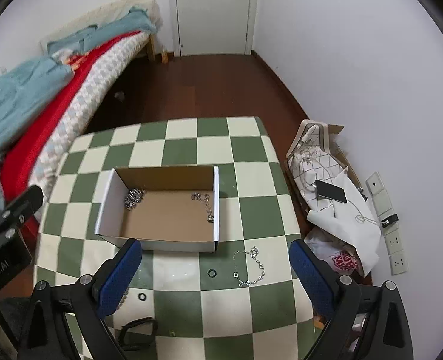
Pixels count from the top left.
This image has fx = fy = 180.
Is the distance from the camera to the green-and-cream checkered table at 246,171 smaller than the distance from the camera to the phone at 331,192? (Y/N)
Y

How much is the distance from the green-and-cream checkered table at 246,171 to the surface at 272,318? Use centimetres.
approx. 28.2 centimetres

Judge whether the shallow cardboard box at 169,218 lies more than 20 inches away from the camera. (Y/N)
N

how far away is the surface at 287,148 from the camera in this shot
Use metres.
approx. 1.038 metres

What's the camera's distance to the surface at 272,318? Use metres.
approx. 0.223 metres

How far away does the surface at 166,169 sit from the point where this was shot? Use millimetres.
approx. 290 millimetres

